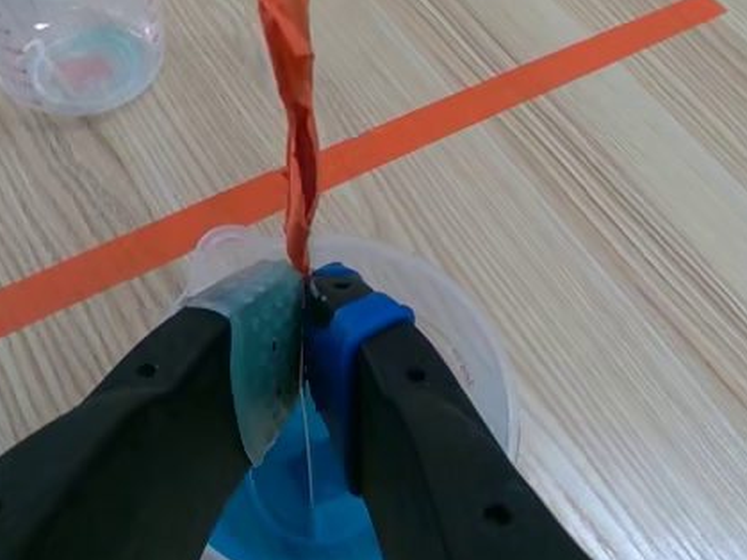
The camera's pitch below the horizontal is 61 deg.
